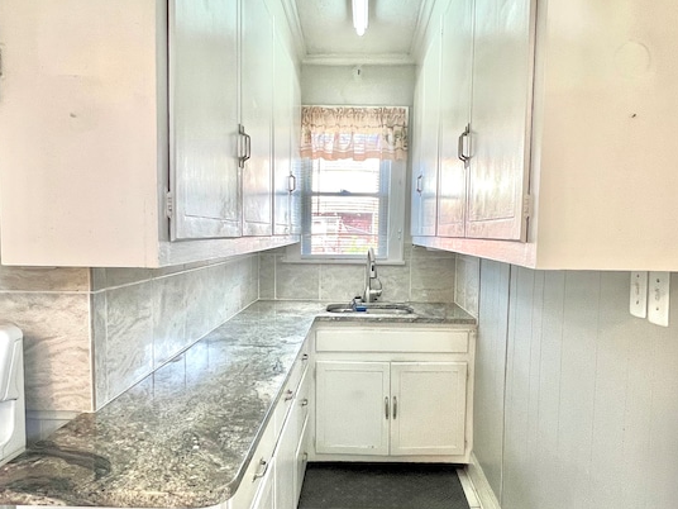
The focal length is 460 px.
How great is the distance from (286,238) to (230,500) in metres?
1.71

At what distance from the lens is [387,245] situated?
3.24 m

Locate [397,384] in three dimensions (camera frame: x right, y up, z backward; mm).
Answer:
(338, -742, -2583)

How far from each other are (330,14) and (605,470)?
2.50m

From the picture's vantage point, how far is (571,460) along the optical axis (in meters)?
1.37

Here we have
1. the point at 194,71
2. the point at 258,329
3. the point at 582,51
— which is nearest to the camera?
the point at 582,51

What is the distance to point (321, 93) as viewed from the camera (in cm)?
324

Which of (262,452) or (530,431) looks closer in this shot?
(262,452)

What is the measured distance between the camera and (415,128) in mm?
3006

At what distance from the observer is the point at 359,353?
8.55ft

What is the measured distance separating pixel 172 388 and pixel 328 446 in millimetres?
1433

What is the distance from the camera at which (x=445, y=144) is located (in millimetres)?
2001

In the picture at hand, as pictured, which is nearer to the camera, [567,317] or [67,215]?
[67,215]

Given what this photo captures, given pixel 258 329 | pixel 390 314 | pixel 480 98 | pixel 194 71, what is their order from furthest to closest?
pixel 390 314 → pixel 258 329 → pixel 480 98 → pixel 194 71

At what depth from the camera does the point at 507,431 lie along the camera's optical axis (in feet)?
6.47

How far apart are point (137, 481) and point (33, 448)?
1.09 feet

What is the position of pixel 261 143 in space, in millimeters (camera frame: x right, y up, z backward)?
(-310, 442, -1855)

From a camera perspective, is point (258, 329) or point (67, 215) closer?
point (67, 215)

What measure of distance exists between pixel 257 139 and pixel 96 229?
938mm

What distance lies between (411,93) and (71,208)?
8.78 ft

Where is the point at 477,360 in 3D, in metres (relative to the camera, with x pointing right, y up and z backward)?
(0.78, -0.59, -2.52)

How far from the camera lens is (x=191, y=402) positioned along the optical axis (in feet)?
4.30

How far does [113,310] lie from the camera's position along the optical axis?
1310 mm
